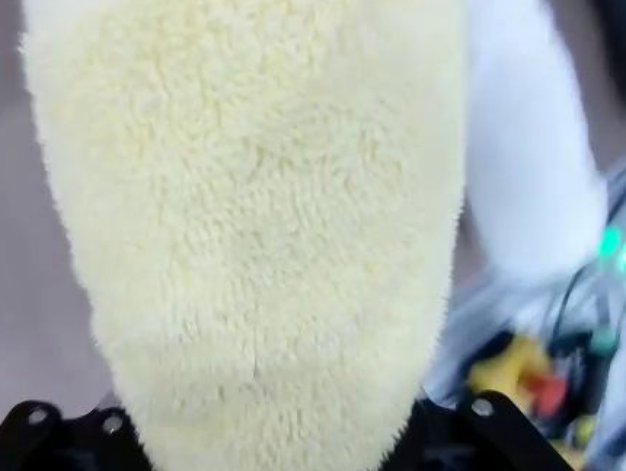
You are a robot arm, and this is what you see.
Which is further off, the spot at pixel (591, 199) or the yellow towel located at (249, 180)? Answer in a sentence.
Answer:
Of the pair the spot at pixel (591, 199) and the yellow towel located at (249, 180), the one farther out is the spot at pixel (591, 199).
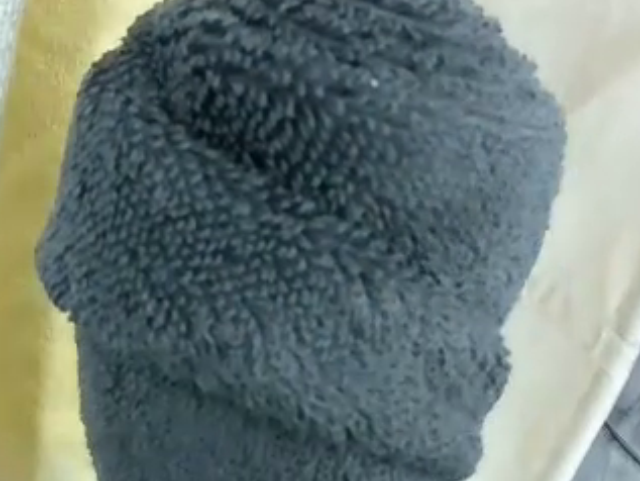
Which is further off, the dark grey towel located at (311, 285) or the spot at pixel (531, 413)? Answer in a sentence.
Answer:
Of the pair the dark grey towel located at (311, 285) and the spot at pixel (531, 413), the one farther out is the spot at pixel (531, 413).
